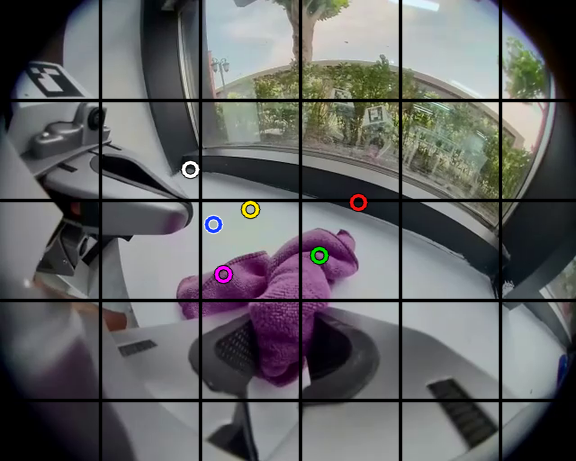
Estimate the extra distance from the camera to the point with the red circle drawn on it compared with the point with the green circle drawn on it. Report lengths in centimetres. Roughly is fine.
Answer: roughly 7 cm
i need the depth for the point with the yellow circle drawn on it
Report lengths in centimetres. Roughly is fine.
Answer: roughly 22 cm
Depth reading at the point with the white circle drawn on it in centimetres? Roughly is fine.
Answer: roughly 40 cm
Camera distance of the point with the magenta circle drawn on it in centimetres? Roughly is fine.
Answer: roughly 11 cm
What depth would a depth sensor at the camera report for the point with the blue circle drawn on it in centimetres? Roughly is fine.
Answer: roughly 20 cm
